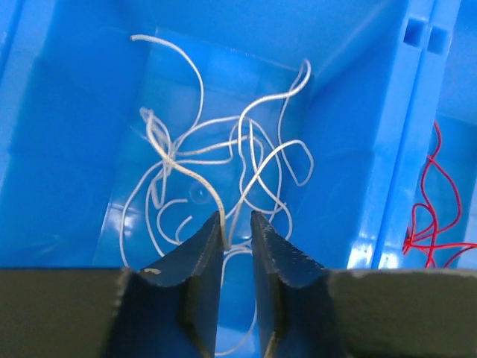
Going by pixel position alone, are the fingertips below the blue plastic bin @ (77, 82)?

yep

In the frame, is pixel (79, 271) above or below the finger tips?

below

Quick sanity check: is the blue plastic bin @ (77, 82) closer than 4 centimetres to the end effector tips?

nope

